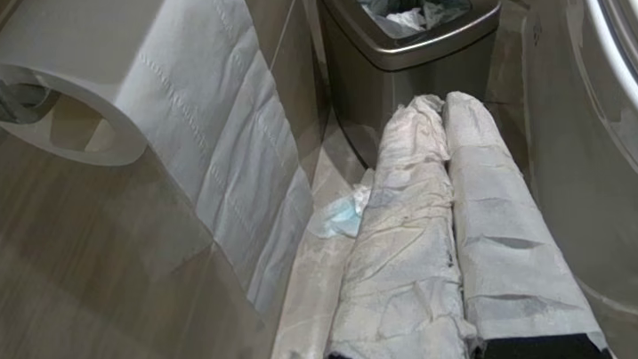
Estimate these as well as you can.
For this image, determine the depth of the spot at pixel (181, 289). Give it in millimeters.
495 mm
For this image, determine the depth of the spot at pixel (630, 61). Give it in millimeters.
408 mm
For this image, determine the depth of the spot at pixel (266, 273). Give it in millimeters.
394 mm
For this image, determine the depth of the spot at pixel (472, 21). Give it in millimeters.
638 mm
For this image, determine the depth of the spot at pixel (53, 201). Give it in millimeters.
334 mm
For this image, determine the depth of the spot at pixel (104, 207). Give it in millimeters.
379 mm
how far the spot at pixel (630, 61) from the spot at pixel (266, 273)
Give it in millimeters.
310 mm
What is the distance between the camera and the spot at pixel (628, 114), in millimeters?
412 mm
